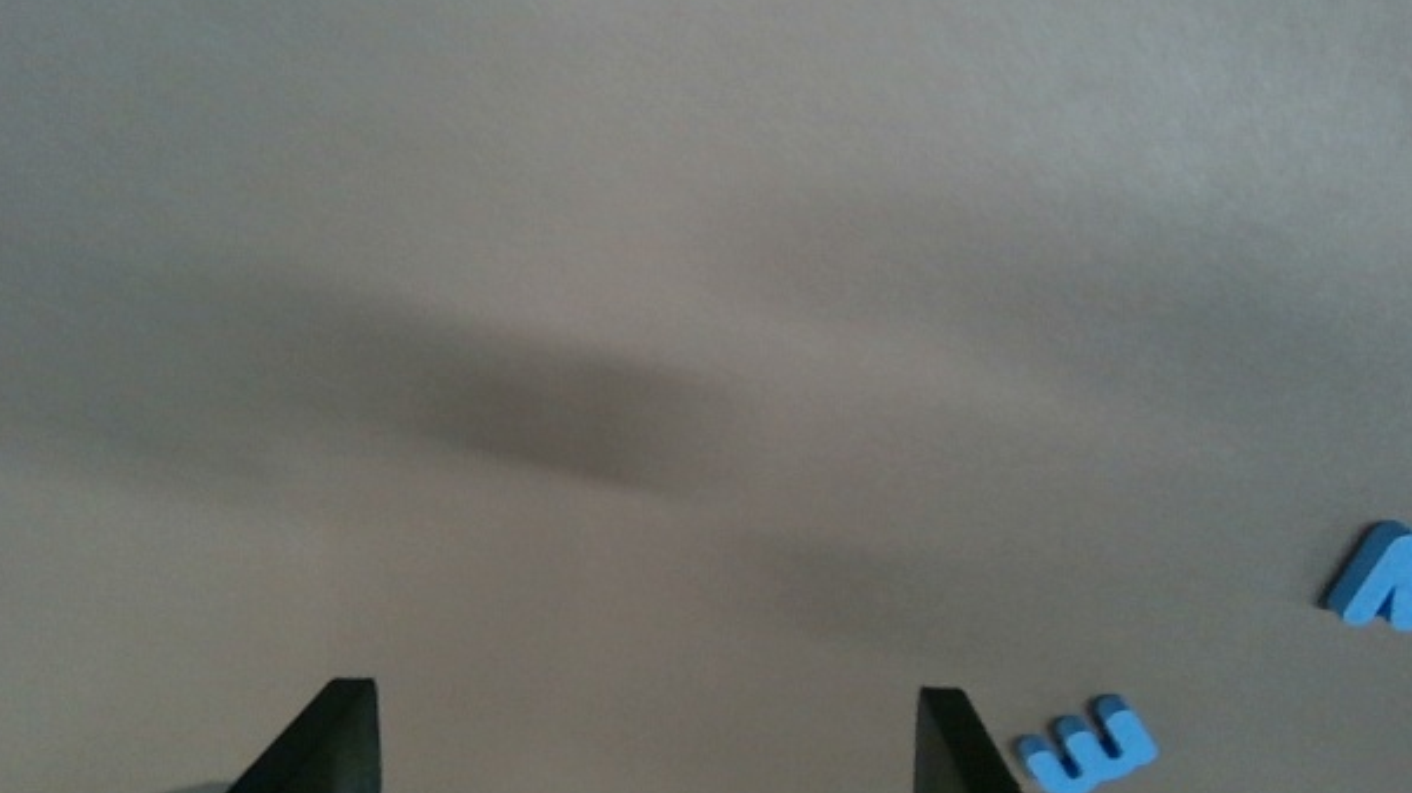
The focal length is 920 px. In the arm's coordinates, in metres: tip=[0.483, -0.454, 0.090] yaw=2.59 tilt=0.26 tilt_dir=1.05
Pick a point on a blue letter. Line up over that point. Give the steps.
Blue letter: at (1396, 577)
Spot straight below the gripper: (665, 486)
Error right in the image ≈ 0.213 m
Error up in the image ≈ -0.032 m
Image right, in the arm's axes = (cos(yaw), sin(yaw)) = (cos(2.59), sin(2.59)) = (-0.852, 0.524)
Image up, in the arm's axes = (-sin(yaw), cos(yaw)) = (-0.524, -0.852)
Move = error right * image right + error up * image up = 0.213 * (-0.852, 0.524) + (-0.032) * (-0.524, -0.852) = (-0.165, 0.139) m
Target = tip + move = (0.483, -0.454) + (-0.165, 0.139) = (0.318, -0.315) m
Distance to move = sqrt((-0.165)^2 + 0.139^2) = 0.216 m
Already lined up (within 0.02 m)? 0.216 >= 0.02, so no
